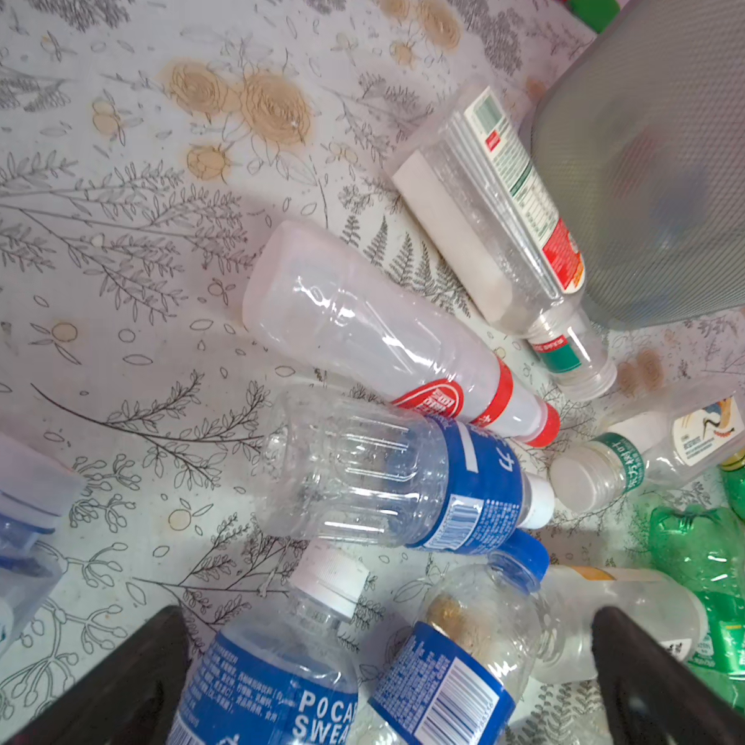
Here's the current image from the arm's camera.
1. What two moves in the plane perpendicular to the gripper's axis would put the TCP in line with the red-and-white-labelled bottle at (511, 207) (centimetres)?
right by 6.9; up by 7.0
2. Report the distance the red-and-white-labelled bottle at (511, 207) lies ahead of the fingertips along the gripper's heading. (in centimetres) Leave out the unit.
18.8
